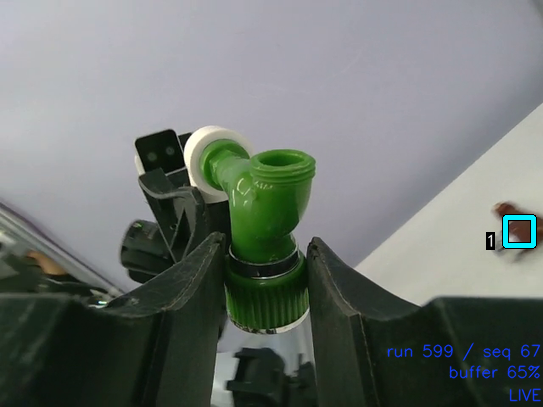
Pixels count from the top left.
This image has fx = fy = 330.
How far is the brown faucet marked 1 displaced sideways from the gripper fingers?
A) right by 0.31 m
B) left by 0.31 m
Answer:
A) right by 0.31 m
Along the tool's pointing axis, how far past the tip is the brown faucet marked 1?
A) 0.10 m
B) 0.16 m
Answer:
B) 0.16 m
